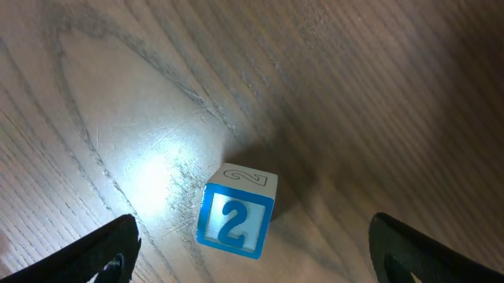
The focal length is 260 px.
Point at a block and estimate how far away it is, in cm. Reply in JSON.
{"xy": [240, 188], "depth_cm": 10.4}
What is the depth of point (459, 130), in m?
0.115
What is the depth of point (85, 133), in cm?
14.4
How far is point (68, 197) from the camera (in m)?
0.154
